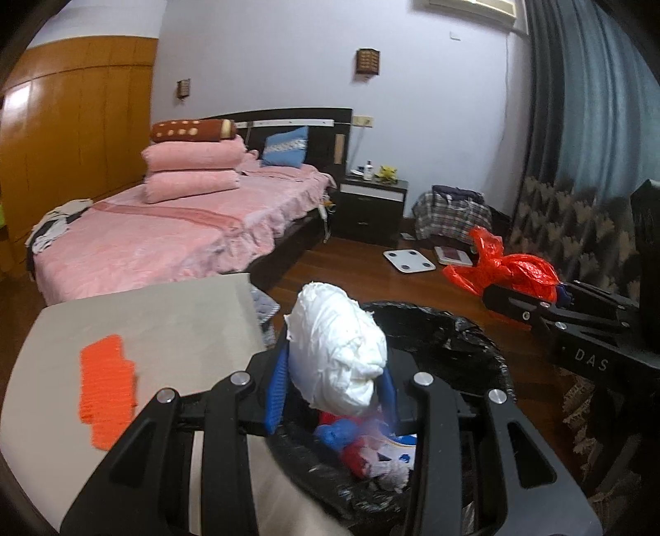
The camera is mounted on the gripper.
**Out of the spot at pixel 532,294 and the spot at pixel 232,255, which is closer in? Answer in JSON.**
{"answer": "spot at pixel 532,294"}

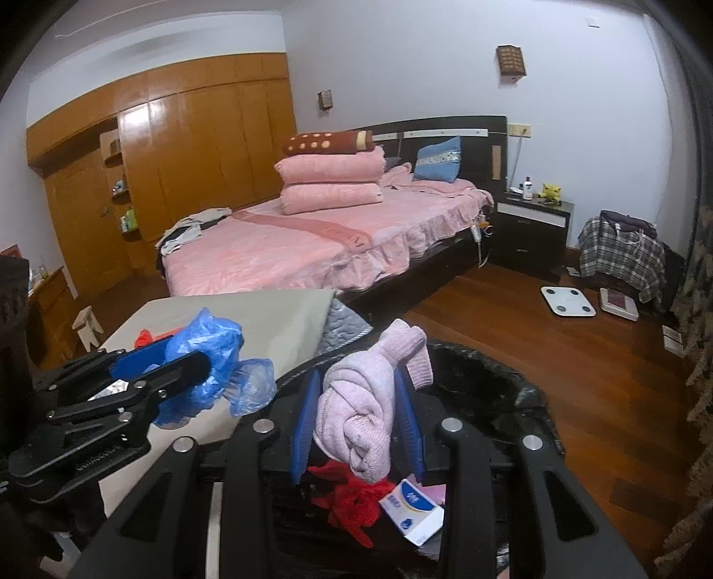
**Out of the spot at pixel 242,133 and the spot at pixel 195,305, which is closer in? Answer in JSON.**
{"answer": "spot at pixel 195,305"}

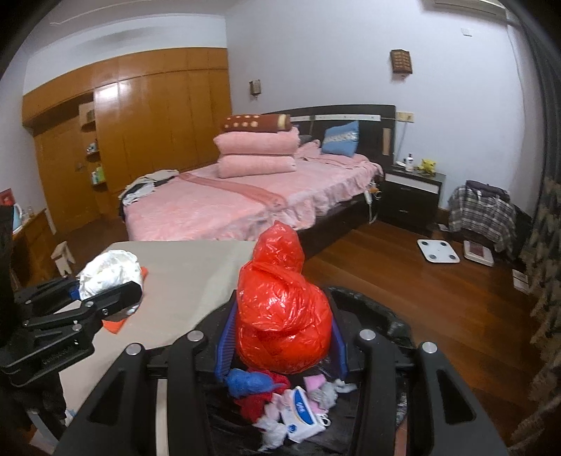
**Out of the spot at pixel 434,174 and the spot at pixel 155,94, which is closer in? Answer in JSON.**
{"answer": "spot at pixel 434,174"}

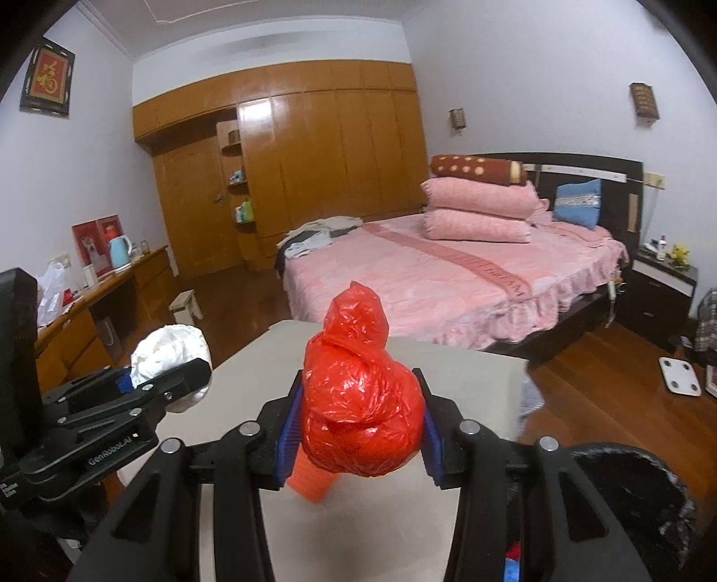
**Out of the spot at pixel 555,204 and the spot at pixel 151,223, which is closer in? Answer in JSON.**
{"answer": "spot at pixel 555,204"}

